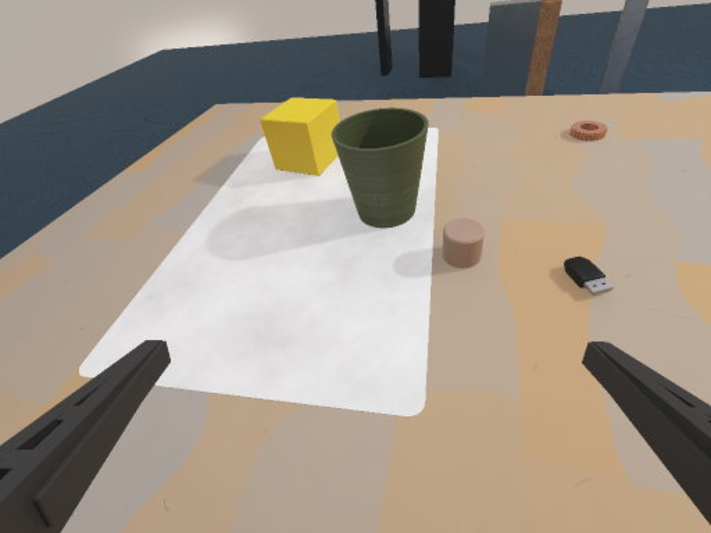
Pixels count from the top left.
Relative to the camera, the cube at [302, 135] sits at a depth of thirty-six centimetres.
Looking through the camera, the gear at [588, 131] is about thirty-seven centimetres away.
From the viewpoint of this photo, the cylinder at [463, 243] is twenty-five centimetres away.
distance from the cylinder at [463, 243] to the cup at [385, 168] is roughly eight centimetres
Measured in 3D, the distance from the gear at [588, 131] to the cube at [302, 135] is twenty-nine centimetres.
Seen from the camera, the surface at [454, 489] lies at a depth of seventeen centimetres.
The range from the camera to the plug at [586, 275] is twenty-four centimetres.
